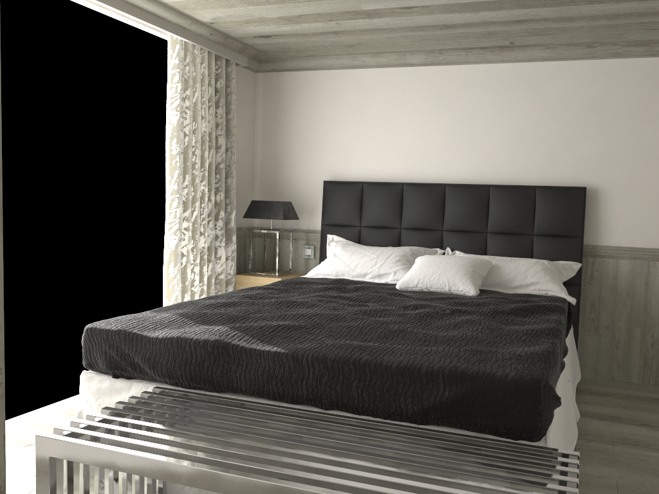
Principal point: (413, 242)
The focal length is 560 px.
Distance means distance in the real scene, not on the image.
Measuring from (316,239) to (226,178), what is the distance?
1024 mm

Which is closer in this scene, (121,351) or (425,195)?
(121,351)

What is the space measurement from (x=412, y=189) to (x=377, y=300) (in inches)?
65.9

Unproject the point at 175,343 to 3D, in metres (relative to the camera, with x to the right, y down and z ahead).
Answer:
(-1.08, 0.46, 2.55)

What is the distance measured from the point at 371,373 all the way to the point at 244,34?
3.53 metres

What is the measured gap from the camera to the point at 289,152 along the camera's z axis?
220 inches

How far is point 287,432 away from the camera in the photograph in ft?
6.82

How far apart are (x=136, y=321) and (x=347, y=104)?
3.18 metres

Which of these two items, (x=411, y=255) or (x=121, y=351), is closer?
(x=121, y=351)

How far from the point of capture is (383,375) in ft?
7.44

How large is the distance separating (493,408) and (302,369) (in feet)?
2.68

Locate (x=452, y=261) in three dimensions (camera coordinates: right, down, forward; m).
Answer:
(0.29, 0.14, 4.23)

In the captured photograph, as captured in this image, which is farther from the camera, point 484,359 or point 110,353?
point 110,353

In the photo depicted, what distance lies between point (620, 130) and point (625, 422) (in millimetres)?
2327

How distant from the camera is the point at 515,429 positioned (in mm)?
2120

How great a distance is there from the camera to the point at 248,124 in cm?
558

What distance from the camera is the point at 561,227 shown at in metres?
4.71

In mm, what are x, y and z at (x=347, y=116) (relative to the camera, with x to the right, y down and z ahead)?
(-630, -1212, 5376)

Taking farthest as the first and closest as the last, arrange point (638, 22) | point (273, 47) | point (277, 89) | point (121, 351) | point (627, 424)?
point (277, 89)
point (273, 47)
point (638, 22)
point (627, 424)
point (121, 351)

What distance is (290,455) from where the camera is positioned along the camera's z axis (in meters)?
1.92

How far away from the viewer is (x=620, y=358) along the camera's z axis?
4.75m

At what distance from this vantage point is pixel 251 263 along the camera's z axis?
5.76 meters

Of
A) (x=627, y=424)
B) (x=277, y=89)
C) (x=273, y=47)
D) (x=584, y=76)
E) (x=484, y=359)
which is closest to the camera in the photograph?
(x=484, y=359)
